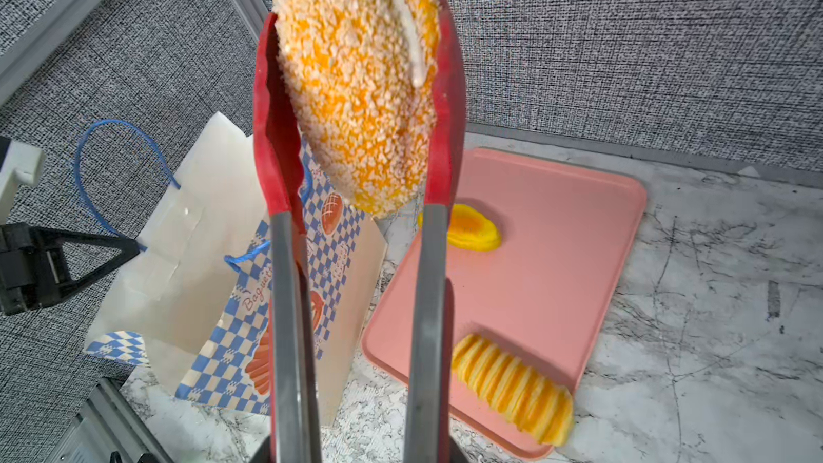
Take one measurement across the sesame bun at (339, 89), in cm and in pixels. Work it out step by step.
Real size: about 4.6 cm
Edges: (287, 89), (430, 89)
Size in the image = 430 - 287 = 143 px
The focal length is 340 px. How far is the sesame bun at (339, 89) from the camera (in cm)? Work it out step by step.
Depth = focal length * real size / size in the image = 340 * 4.6 / 143 = 10.9 cm
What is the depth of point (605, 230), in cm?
46.5
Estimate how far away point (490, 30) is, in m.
0.516
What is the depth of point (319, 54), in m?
0.104
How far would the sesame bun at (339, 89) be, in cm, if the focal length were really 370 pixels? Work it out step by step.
Depth = focal length * real size / size in the image = 370 * 4.6 / 143 = 11.9 cm
